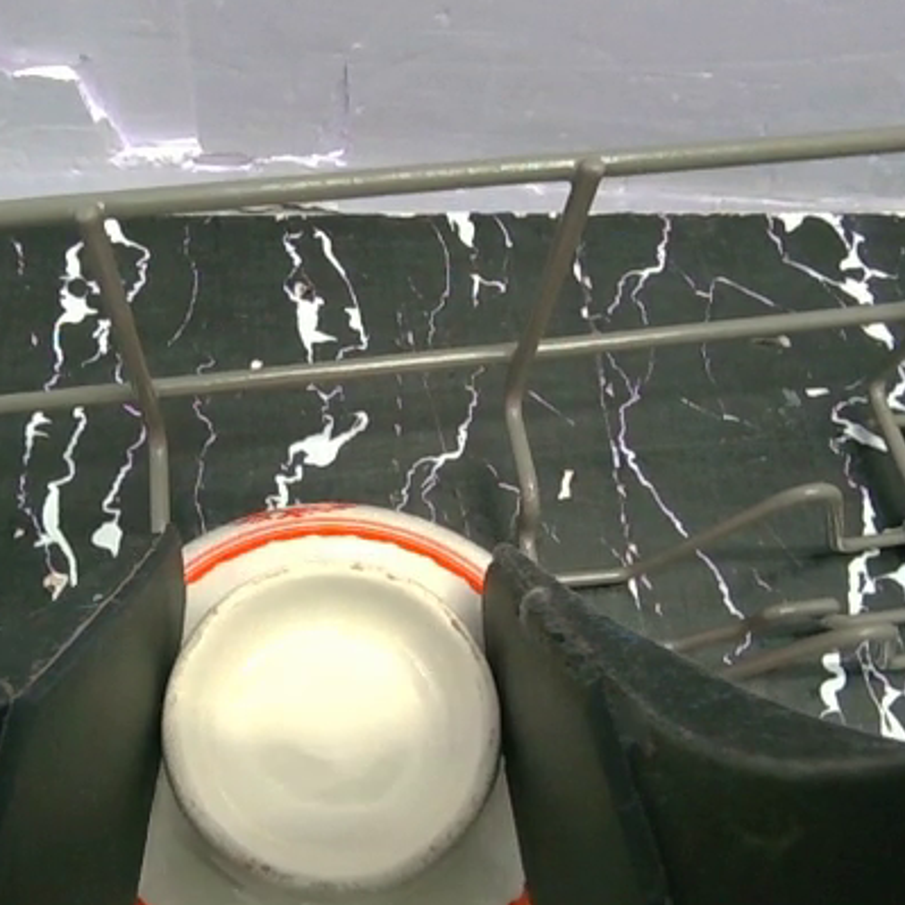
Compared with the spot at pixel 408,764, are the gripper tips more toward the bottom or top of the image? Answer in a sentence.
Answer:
The gripper tips are closer to the top edge than the spot at pixel 408,764.
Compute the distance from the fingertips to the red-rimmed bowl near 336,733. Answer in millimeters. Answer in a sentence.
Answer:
Measured from the fingertips, the red-rimmed bowl near 336,733 is 39mm away.
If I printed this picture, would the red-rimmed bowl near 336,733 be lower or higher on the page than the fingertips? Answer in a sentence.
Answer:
In the picture, the red-rimmed bowl near 336,733 appears lower than the fingertips.
